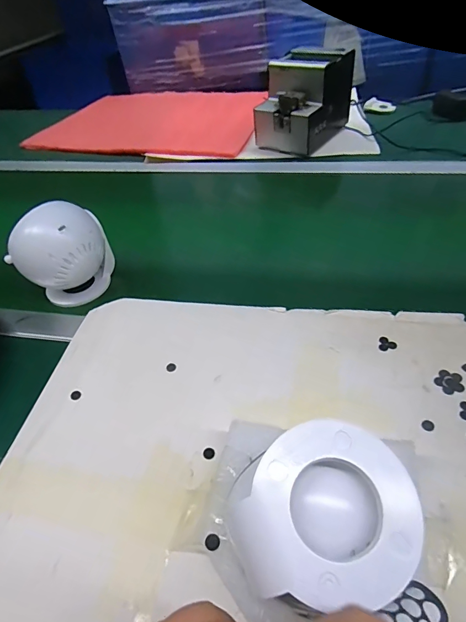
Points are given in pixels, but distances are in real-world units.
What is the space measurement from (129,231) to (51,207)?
956 mm

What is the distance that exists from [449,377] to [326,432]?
233 millimetres

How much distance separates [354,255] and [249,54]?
65.3 centimetres

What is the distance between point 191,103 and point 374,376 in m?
0.925

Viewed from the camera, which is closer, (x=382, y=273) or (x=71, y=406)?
(x=71, y=406)

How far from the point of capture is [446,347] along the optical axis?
402mm

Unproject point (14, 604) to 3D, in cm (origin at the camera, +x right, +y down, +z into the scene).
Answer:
(-16.0, 21.5, 28.1)

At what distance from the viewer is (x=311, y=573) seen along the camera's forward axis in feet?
0.597

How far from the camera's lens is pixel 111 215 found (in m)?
1.341

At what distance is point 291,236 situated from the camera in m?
1.301

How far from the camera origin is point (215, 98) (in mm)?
1003

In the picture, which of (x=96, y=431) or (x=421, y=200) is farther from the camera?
(x=421, y=200)

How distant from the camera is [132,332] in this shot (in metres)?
0.456

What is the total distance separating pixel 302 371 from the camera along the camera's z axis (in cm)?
39.5

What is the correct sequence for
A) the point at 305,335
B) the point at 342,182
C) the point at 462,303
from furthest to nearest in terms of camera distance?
the point at 342,182
the point at 462,303
the point at 305,335

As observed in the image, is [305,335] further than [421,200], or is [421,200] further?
[421,200]

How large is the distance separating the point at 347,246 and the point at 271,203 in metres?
0.288

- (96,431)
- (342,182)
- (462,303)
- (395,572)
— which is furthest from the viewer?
(342,182)

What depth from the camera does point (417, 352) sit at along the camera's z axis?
0.403m

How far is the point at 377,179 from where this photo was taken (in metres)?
1.134

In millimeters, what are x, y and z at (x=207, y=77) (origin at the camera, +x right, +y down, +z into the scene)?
(-73, -666, 1093)

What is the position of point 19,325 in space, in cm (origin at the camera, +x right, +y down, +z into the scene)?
(-27.0, 1.9, 48.5)

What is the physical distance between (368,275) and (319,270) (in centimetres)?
15.9
